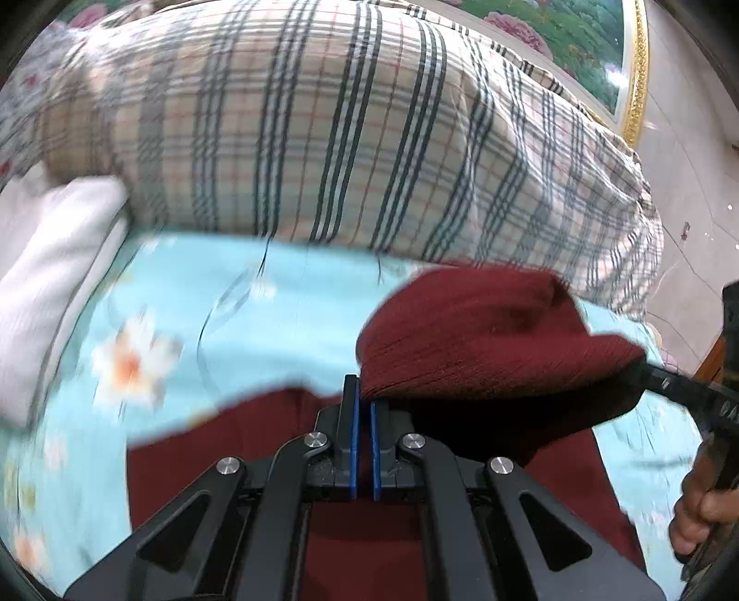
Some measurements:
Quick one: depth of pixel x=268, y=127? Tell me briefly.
Looks like 9.1 inches.
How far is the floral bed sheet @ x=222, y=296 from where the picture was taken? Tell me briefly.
10.6 inches or so.
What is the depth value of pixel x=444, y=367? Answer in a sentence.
Pixel x=444, y=367 sits about 3.9 inches away.
